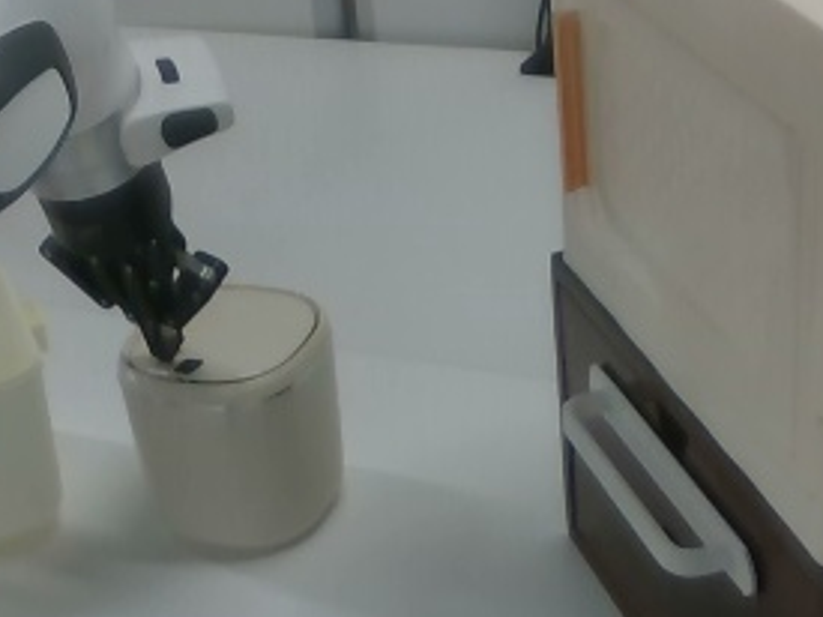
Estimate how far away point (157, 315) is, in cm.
112.1
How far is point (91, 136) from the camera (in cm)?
97.0
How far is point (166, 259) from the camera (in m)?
1.066
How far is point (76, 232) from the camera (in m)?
1.036
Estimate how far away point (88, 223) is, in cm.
102.8
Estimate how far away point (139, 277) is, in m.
1.083
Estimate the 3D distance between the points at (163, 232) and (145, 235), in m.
0.014
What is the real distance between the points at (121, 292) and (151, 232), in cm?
7.5
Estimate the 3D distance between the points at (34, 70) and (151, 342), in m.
0.297
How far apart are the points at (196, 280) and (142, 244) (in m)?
0.046
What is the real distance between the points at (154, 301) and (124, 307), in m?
0.029
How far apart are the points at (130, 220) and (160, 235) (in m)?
0.029
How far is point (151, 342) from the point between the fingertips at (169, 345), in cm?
2.0
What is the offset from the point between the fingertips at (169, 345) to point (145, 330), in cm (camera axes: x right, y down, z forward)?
-1.3, -0.8, -2.7
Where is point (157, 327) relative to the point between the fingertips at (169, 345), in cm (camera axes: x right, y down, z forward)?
-0.5, -1.0, -3.2
